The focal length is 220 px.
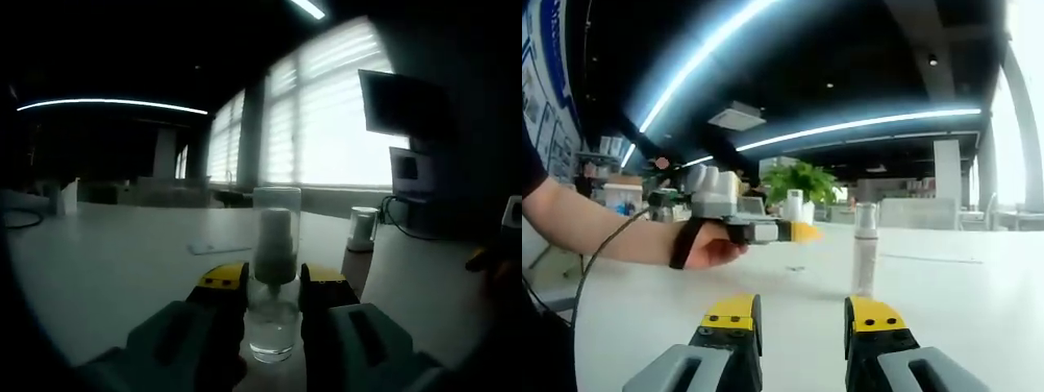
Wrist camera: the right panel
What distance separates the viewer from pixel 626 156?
4.843 m

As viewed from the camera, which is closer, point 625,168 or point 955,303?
point 955,303

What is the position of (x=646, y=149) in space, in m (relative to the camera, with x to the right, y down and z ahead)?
(-3.570, -1.161, 4.860)

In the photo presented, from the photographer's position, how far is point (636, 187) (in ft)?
3.337

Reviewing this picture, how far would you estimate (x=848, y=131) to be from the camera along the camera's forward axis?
4458 millimetres

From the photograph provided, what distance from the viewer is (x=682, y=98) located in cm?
346.3

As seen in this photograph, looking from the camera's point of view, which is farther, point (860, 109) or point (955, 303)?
point (860, 109)

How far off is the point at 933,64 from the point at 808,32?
5.469ft

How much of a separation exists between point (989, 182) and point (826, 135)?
3.652 m

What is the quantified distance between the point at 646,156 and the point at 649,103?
1.933m

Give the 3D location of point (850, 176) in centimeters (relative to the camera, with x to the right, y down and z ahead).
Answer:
(170.8, -48.9, 540.6)

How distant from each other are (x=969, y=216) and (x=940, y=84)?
1994 millimetres

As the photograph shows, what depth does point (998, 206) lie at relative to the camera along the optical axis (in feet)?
5.039

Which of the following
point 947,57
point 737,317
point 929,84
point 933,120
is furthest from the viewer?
point 933,120

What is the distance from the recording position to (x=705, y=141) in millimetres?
5133

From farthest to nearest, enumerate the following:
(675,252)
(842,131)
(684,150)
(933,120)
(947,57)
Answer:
(684,150), (842,131), (933,120), (947,57), (675,252)

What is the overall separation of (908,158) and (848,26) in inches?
159.50

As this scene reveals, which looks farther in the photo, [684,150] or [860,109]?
[684,150]

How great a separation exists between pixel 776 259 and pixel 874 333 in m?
0.408

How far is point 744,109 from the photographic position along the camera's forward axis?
3.876 metres

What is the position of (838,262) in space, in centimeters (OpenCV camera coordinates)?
(11.3, 13.9, 43.7)

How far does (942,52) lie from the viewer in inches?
70.16

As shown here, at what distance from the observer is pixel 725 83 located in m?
3.125
